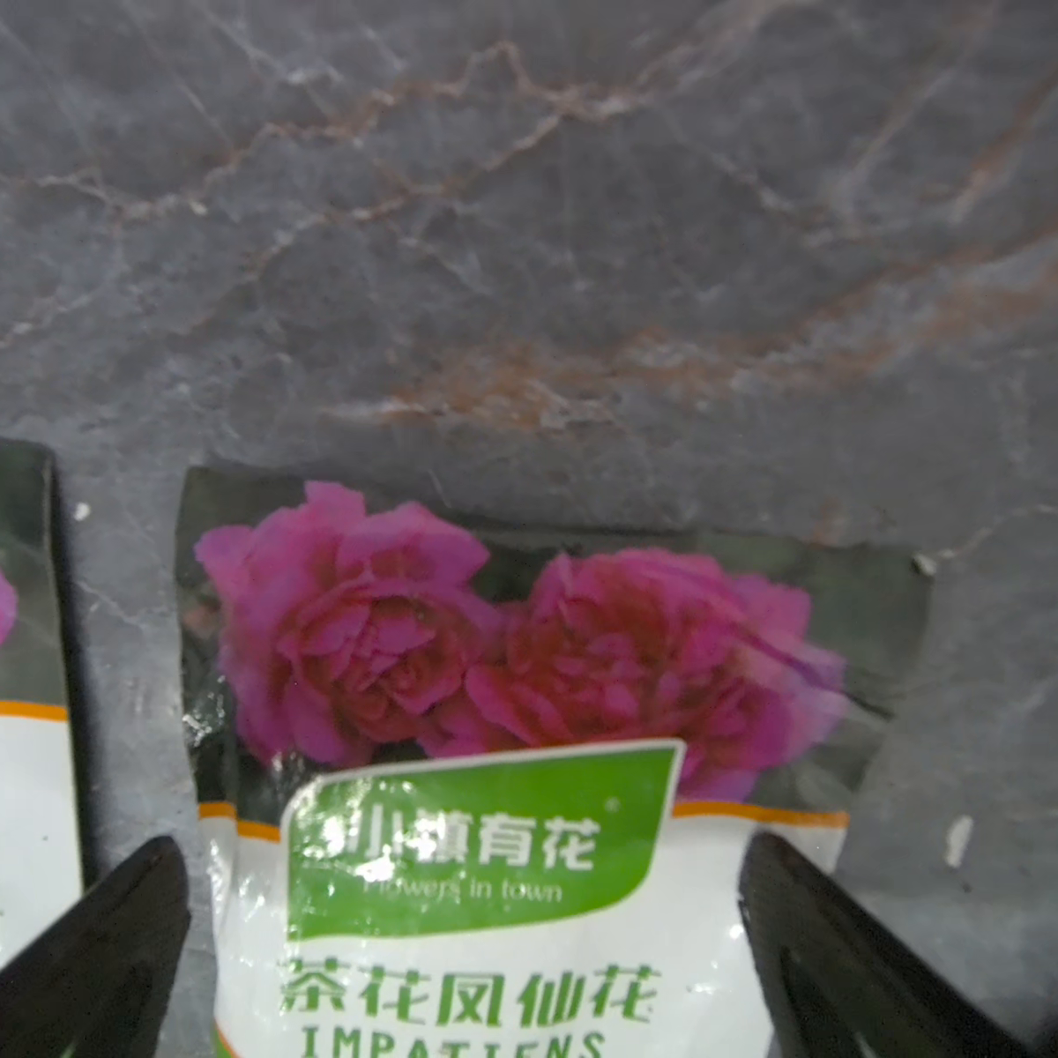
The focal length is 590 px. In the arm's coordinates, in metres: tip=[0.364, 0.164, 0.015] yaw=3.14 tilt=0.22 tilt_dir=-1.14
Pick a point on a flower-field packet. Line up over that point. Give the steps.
Flower-field packet: at (505, 725)
Spot straight below the gripper: (471, 864)
Gap right in the image ≈ 0.005 m
Gap up in the image ≈ 0.028 m
Image right, in the arm's axes = (cos(yaw), sin(yaw)) = (cos(3.14), sin(3.14)) = (-1.000, 0.002)
Image up, in the arm's axes = (-sin(yaw), cos(yaw)) = (-0.002, -1.000)
Move = gap right · image right + gap up · image up = 0.005 · (-1.000, 0.002) + 0.028 · (-0.002, -1.000) = (-0.005, -0.028) m
New position = tip + move = (0.364, 0.164) + (-0.005, -0.028) = (0.359, 0.136) m
Length of the move = √((-0.005)² + (-0.028)²) = 0.028 m
Already lined up (within 0.02 m)? 0.028 ≥ 0.02, so no
